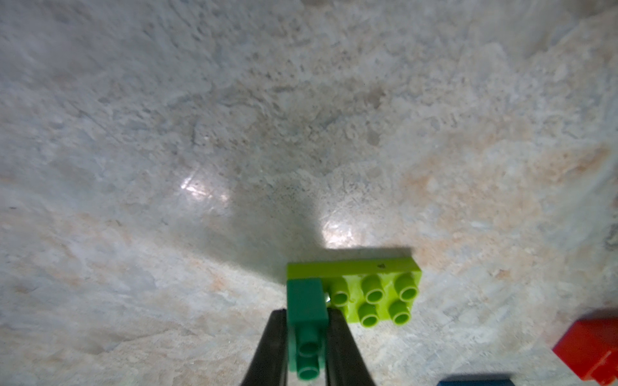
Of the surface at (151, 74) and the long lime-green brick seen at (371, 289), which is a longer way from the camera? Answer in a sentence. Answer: Comparing the long lime-green brick seen at (371, 289) and the surface at (151, 74), the more distant object is the long lime-green brick seen at (371, 289).
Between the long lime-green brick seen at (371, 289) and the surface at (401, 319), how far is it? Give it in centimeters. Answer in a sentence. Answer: A string stretched from the surface at (401, 319) to the long lime-green brick seen at (371, 289) would measure 3.0 cm.
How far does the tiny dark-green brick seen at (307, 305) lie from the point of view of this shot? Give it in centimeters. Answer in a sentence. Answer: The tiny dark-green brick seen at (307, 305) sits 7.9 cm from the camera.
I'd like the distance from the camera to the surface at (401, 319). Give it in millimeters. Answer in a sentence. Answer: The range from the camera to the surface at (401, 319) is 104 mm.
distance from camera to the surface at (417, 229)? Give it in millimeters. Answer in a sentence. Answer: The camera is separated from the surface at (417, 229) by 89 mm.
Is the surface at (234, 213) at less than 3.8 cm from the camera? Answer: No.
